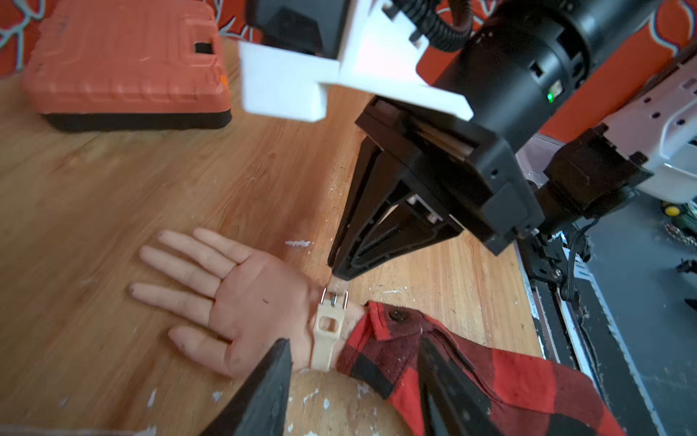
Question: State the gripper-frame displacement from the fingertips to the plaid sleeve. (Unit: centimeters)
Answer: right 14.8, down 12.4, forward 4.8

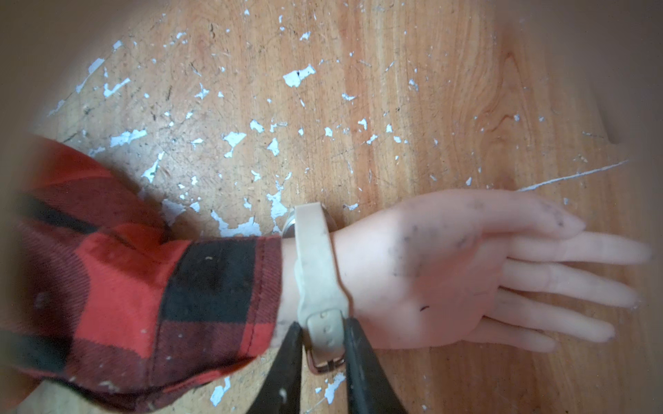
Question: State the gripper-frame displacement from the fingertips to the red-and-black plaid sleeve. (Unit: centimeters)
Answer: left 7.2, up 1.2, back 0.1

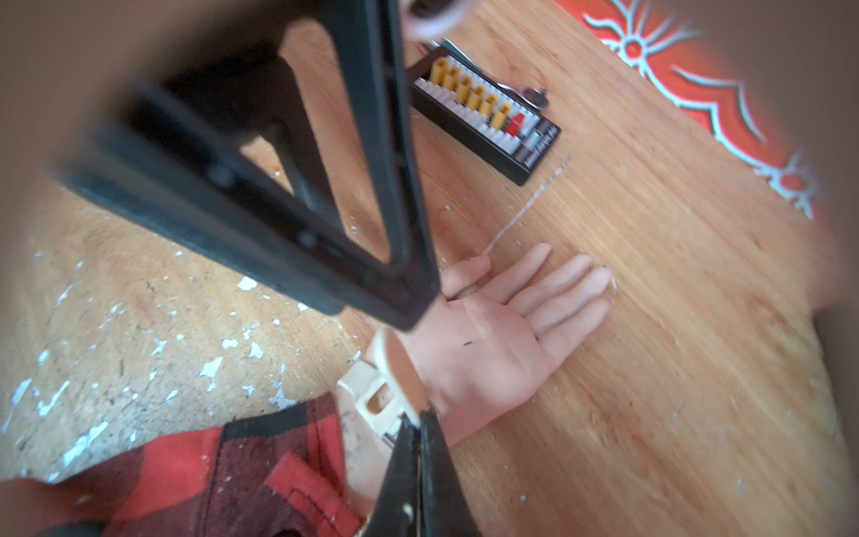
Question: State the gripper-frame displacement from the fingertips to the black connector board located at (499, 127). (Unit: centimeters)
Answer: right 6.8, up 6.8, forward 22.5

